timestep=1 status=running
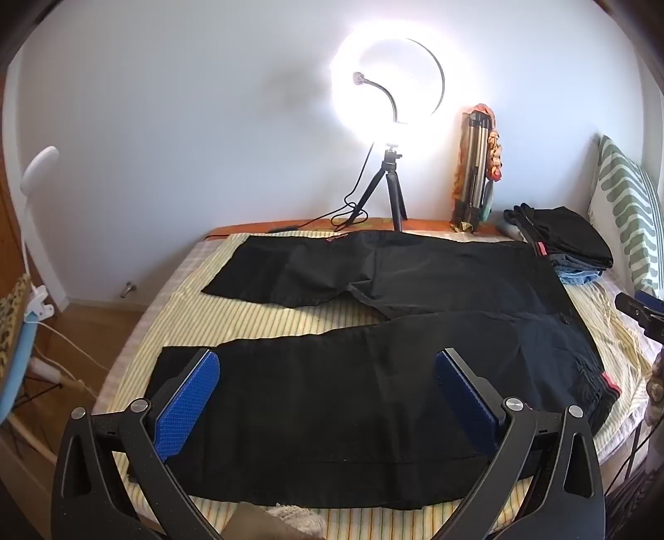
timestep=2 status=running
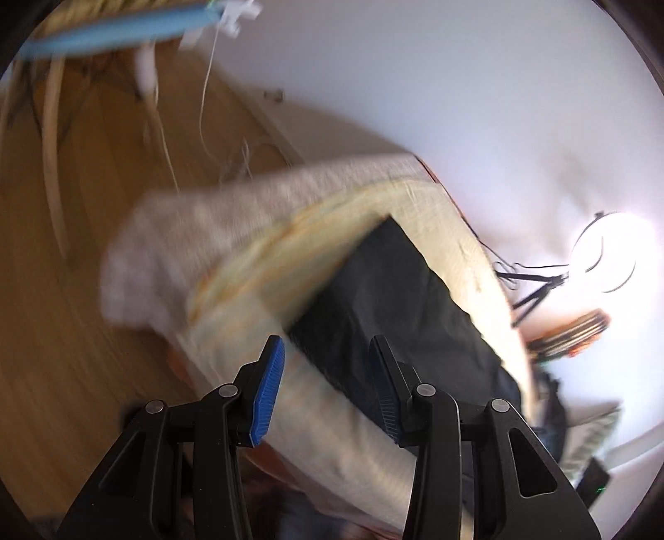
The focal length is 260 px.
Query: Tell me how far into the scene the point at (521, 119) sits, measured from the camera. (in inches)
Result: 13.7 inches
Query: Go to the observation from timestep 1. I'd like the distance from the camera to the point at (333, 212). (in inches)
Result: 23.0 inches
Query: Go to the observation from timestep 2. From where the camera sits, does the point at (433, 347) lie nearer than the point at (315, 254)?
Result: No
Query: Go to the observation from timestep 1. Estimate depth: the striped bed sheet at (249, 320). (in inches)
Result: 12.7 inches
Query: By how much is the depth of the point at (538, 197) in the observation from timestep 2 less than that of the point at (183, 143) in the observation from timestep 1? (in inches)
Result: 3.2 inches
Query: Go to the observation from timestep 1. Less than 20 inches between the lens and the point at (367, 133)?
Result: Yes
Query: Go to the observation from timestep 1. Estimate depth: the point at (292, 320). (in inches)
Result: 12.7 inches
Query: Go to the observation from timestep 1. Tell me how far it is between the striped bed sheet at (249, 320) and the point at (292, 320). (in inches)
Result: 2.3 inches
